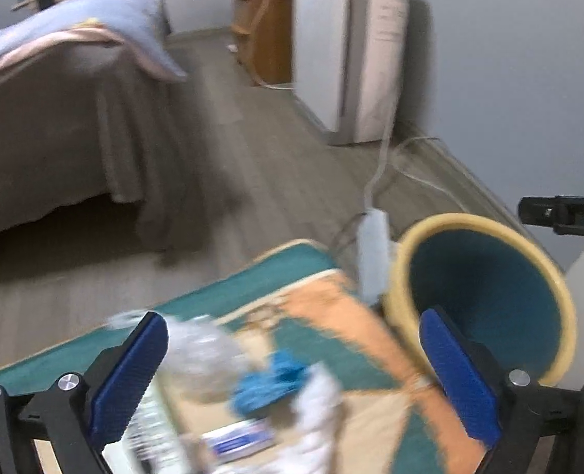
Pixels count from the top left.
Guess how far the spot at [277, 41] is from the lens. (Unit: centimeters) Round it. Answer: Around 126 cm.
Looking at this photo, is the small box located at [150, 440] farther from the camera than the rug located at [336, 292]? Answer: No
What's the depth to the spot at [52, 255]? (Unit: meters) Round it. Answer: Roughly 0.66 m.
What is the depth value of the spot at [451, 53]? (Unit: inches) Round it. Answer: About 27 in.
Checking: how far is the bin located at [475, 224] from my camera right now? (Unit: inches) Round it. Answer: 15 in or so.
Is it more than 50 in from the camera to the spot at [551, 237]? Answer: No
